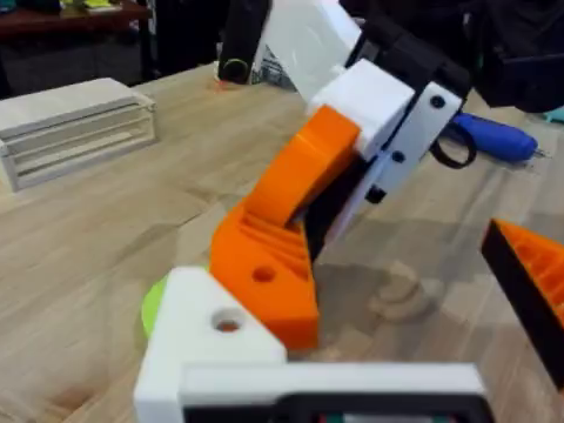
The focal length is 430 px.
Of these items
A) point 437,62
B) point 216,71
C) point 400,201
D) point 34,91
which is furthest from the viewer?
point 34,91

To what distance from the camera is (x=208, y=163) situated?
0.54 m

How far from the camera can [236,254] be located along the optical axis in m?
0.16

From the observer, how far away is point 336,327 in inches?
13.85

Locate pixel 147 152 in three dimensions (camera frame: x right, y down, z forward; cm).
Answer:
(-17.0, -7.5, 54.5)

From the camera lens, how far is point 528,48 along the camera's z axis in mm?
278

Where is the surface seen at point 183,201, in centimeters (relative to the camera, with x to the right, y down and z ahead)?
(-10.7, -1.1, 46.8)

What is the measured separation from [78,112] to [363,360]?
0.41 m

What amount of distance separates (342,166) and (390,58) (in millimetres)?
63

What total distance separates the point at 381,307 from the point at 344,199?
0.19 meters

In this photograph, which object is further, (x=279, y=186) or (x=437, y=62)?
(x=437, y=62)

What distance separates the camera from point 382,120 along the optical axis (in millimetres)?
186

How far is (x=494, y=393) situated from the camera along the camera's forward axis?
1.042 feet

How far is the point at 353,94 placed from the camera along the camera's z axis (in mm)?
192

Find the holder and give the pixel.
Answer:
[152,304]

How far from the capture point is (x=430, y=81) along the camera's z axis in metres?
0.21

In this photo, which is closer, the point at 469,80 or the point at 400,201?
the point at 469,80

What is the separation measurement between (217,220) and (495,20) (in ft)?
0.98
